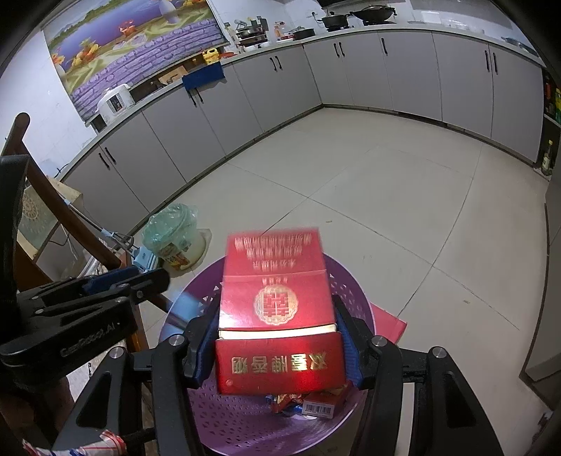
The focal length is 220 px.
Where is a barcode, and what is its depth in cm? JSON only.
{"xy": [317, 407], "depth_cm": 19.0}
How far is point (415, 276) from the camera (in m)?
0.544
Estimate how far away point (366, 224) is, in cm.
73.8
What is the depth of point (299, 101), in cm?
163.2
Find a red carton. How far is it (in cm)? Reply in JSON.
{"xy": [279, 316], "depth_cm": 10.2}
